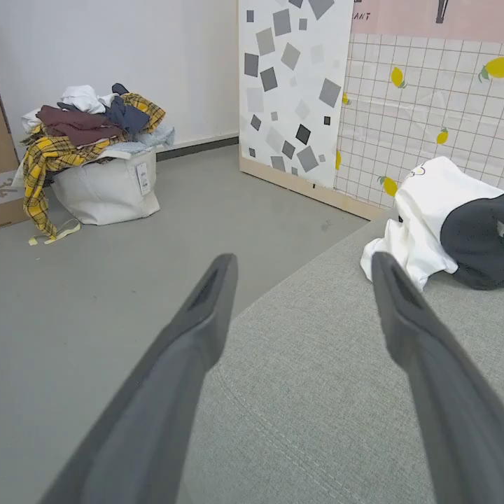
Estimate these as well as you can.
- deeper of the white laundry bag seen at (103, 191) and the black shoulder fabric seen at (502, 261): white laundry bag
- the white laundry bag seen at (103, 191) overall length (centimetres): 34.5
